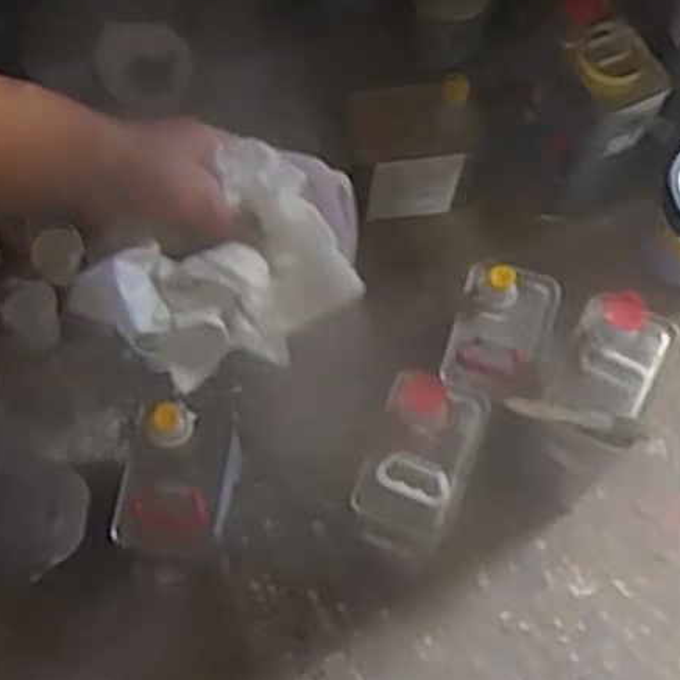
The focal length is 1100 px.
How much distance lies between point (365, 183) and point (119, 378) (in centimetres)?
40.9

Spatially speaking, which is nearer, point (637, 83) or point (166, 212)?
point (166, 212)

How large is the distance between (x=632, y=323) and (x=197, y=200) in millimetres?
646

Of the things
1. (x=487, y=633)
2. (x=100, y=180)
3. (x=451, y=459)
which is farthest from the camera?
(x=487, y=633)

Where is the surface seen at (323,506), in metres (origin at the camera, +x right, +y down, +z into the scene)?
(-0.020, 0.201, 1.339)

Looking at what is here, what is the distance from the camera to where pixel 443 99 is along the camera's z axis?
1383mm

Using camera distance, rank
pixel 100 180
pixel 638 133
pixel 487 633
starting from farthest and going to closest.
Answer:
pixel 638 133 → pixel 487 633 → pixel 100 180

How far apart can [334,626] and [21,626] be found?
36.8 centimetres

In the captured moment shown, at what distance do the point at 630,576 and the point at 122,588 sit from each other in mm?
614

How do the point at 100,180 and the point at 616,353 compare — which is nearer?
the point at 100,180

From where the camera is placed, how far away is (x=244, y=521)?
52.38 inches

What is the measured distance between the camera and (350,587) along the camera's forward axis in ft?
4.31

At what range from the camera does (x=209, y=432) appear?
4.218 ft

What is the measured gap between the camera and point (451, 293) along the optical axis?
156.9 cm

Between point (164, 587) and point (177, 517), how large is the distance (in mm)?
140

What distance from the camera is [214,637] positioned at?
1.29m

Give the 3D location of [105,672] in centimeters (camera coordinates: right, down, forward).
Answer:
(-27.1, 38.5, 127.8)

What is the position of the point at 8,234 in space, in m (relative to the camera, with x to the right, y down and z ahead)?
(-0.419, -0.133, 1.386)

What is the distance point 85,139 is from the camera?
599mm

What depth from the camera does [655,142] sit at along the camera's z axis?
57.36 inches

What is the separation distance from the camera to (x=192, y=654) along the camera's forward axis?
4.219ft

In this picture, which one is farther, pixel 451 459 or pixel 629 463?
pixel 629 463
